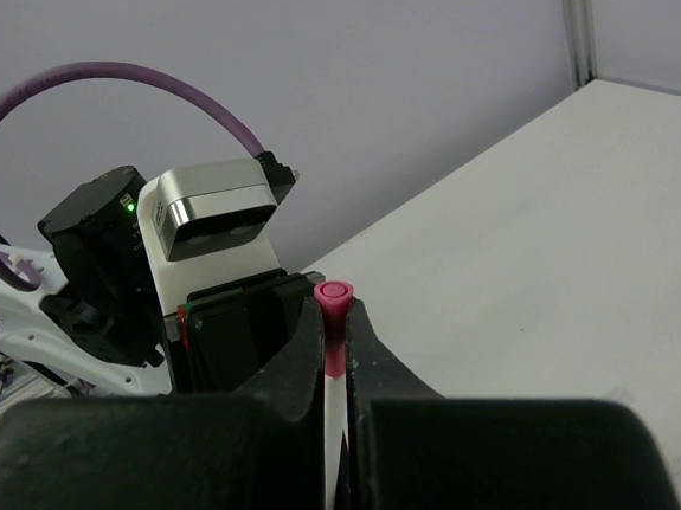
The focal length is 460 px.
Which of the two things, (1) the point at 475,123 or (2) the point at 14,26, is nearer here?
(2) the point at 14,26

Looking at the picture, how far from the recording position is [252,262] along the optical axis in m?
0.22

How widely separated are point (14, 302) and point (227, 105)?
1.279ft

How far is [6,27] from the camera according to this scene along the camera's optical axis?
0.51m

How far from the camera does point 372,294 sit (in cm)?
63.7

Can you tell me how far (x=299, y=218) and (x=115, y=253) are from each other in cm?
53.3

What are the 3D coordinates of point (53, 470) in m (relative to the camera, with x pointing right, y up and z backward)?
(-0.020, -0.015, -0.032)

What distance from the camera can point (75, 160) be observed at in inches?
23.77

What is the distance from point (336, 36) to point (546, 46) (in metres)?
0.39

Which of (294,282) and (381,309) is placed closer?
(294,282)

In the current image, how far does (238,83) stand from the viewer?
2.073ft

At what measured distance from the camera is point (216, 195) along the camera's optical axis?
0.569ft

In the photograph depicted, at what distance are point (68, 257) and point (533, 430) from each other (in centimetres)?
26.3

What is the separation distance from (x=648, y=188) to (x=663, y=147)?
90 mm

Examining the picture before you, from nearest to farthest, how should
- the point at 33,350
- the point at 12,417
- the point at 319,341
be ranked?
the point at 12,417, the point at 319,341, the point at 33,350

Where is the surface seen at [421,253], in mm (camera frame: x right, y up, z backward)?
(114, 2, -654)

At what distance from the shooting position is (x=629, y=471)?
0.03 m

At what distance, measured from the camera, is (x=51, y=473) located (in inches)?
1.25

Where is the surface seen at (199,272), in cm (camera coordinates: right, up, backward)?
(-6.2, -0.8, -20.5)

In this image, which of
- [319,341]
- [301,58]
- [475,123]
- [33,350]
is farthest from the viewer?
[475,123]

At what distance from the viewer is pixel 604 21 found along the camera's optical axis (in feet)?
2.44

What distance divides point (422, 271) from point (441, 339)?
0.389 feet

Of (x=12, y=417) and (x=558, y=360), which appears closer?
(x=12, y=417)
